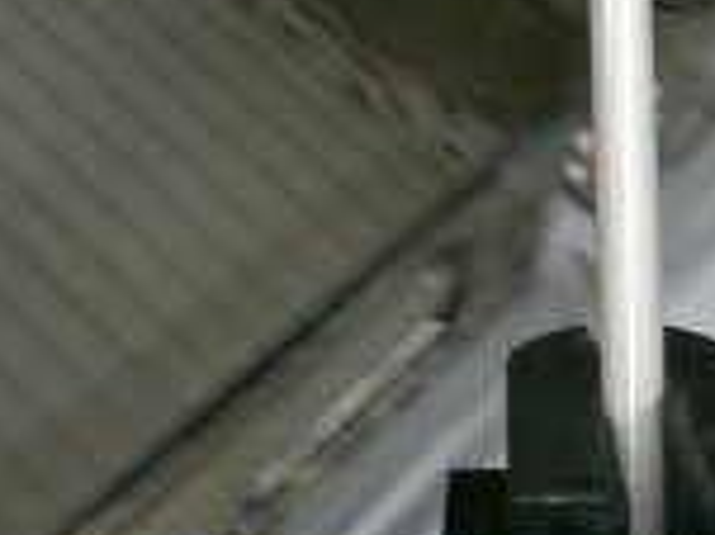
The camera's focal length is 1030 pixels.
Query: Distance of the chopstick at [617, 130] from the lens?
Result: Its depth is about 92 millimetres.
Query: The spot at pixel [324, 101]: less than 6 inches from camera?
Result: no
